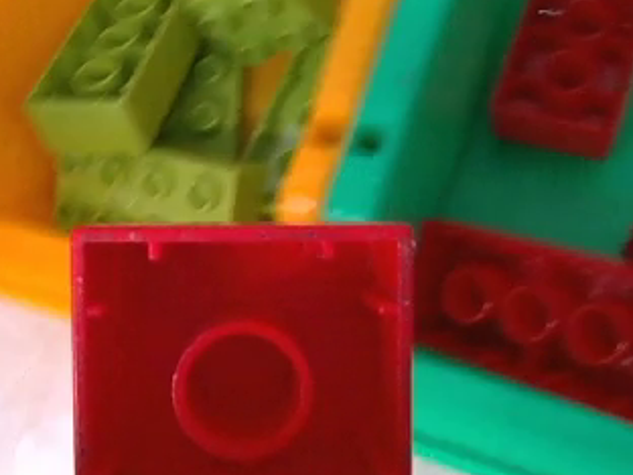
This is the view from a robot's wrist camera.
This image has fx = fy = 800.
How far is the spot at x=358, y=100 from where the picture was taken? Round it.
approximately 17 centimeters
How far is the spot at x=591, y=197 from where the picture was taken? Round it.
approximately 23 centimeters
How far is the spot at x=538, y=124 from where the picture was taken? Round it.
approximately 22 centimeters
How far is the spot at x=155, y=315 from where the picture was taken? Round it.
approximately 7 centimeters
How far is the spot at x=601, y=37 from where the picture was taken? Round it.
approximately 22 centimeters
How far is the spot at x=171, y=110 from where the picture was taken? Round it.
approximately 25 centimeters
